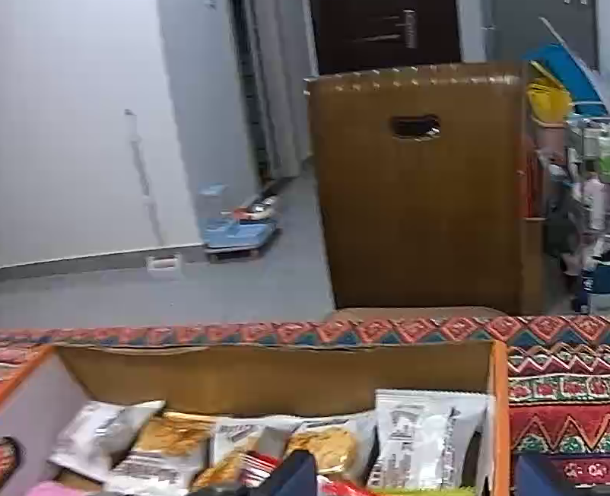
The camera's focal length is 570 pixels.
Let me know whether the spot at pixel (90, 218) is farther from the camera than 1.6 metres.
yep
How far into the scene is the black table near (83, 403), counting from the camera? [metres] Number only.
black table not found
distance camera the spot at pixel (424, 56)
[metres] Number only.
4.26
